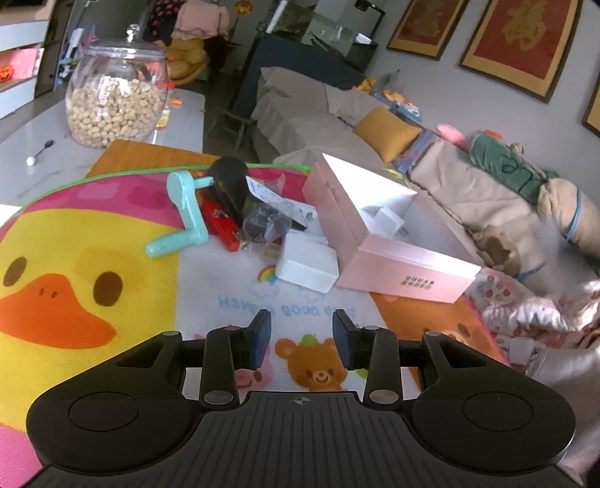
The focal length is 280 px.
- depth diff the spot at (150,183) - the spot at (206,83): -2.79 m
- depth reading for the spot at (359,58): 2.16 m
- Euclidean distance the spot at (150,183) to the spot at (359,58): 2.63 m
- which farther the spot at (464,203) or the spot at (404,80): The spot at (404,80)
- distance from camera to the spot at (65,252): 0.16 m
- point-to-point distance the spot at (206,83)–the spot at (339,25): 1.94 m
